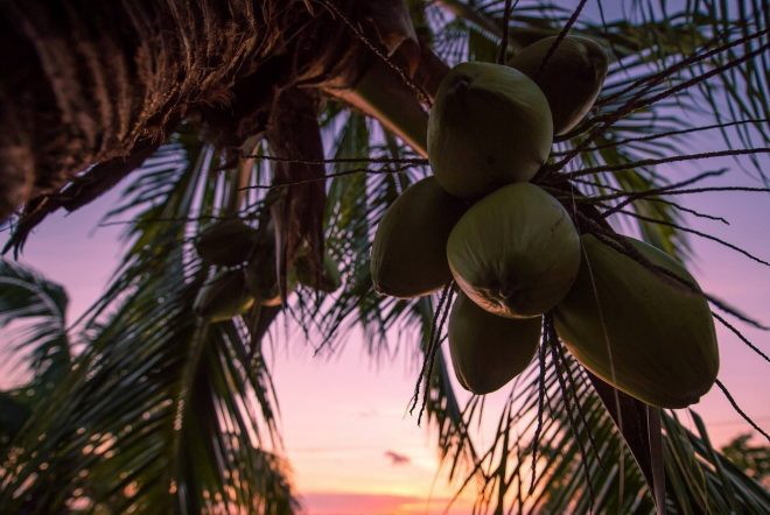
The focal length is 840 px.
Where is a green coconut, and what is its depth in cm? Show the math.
Location: (639, 326)
Opposite edges: (581, 238), (705, 393)
Apparent size = √((705 - 581)² + (393 - 238)²) = 198 px
Actual size ≈ 24.9 cm
Distance from the camera = focal length × actual size / apparent size = 840 × 24.9 / 198 = 105.6 cm
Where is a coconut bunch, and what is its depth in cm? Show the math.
Location: (536, 242)
Opposite edges: (438, 92), (665, 407)
Apparent size = √((665 - 438)² + (407 - 92)²) = 388 px
Actual size ≈ 50.1 cm
Distance from the camera = focal length × actual size / apparent size = 840 × 50.1 / 388 = 108.5 cm
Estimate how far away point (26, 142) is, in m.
0.770
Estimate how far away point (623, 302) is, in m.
1.052
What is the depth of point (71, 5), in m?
0.783
